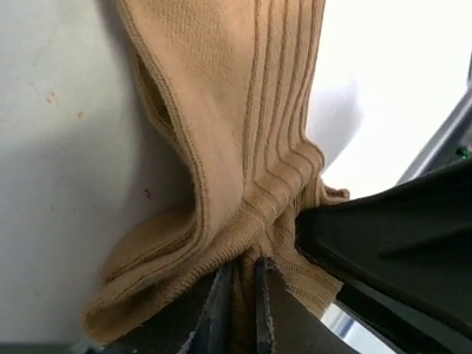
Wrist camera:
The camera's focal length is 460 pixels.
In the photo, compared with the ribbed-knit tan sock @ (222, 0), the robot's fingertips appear lower.
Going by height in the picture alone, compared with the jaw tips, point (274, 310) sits lower.
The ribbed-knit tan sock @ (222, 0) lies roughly 3.1 inches from the fingertips.
